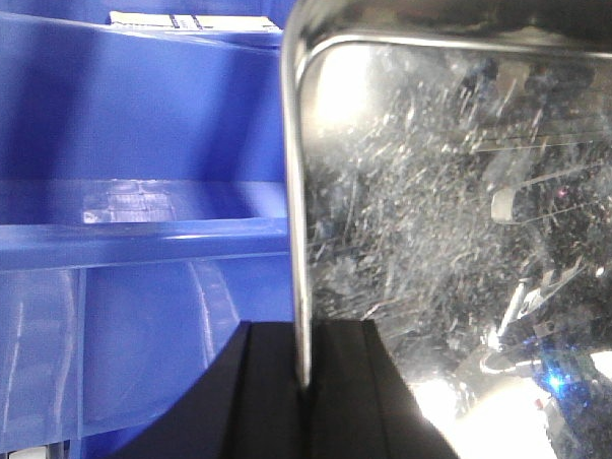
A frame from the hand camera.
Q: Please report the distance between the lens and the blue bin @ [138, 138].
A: Approximately 515 millimetres.
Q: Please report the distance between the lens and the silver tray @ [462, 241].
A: Approximately 168 millimetres.
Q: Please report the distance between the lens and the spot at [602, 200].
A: Approximately 194 millimetres.
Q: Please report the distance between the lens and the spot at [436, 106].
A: Approximately 160 millimetres.
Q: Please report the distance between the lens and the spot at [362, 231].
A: Approximately 154 millimetres.
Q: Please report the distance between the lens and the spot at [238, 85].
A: Approximately 522 millimetres.
